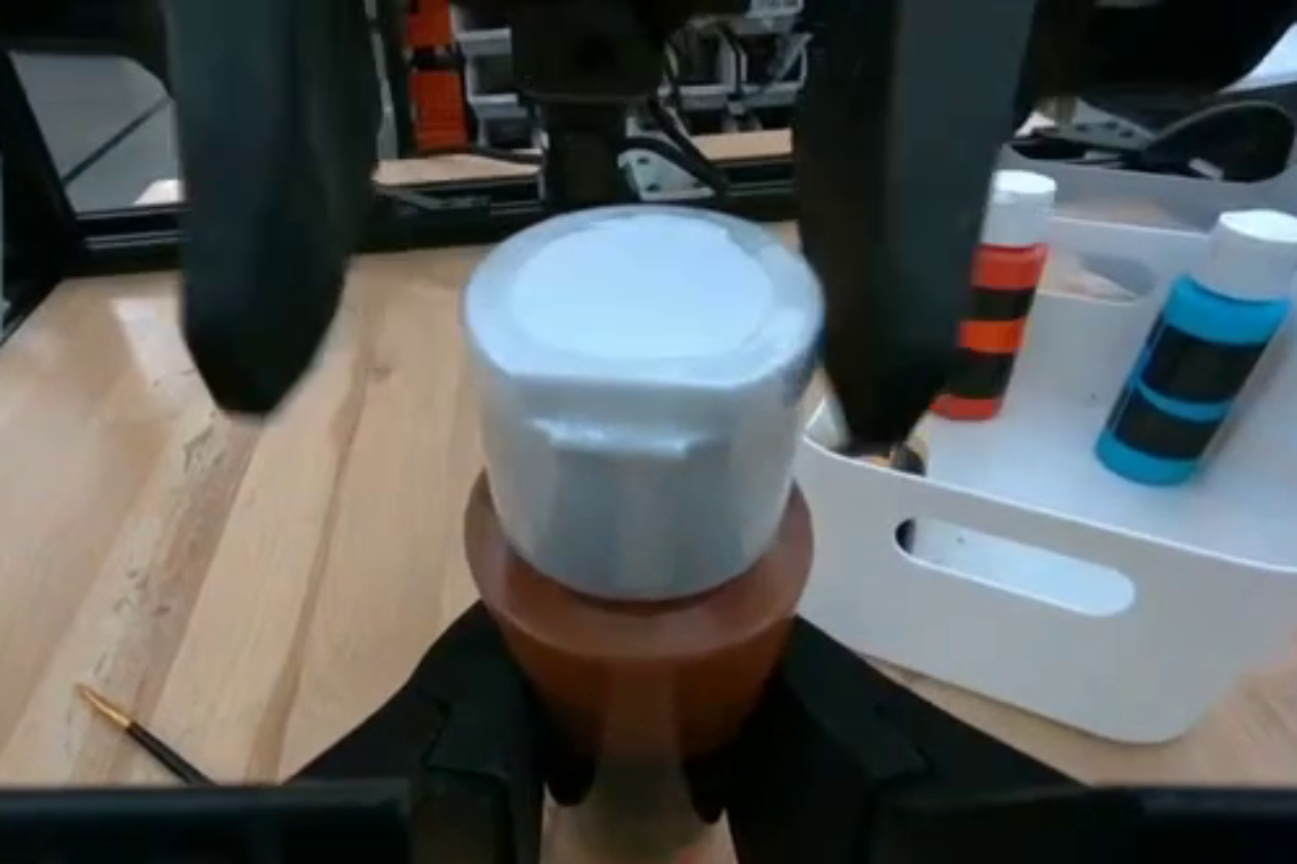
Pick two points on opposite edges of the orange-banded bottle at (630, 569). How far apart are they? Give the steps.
Physical size ≈ 2.9 cm
Edge pixels: (471, 569), (807, 569)
Size in the image = 807 − 471 = 336 px
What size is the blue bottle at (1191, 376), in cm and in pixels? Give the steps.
Physical size ≈ 10.1 cm
Edge pixels: (1139, 481), (1273, 213)
Size in the image = √((1273 − 1139)² + (481 − 213)²) = 300 px
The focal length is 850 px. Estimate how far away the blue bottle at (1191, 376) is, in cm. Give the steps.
Depth = focal length × physical size ÷ size in the image = 850 × 10.1 ÷ 300 = 28.6 cm
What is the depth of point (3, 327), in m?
0.51
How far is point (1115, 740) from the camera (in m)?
0.25
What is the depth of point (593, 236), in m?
0.07
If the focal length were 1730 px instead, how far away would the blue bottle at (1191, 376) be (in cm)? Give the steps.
Depth = focal length × physical size ÷ size in the image = 1730 × 10.1 ÷ 300 = 58.2 cm
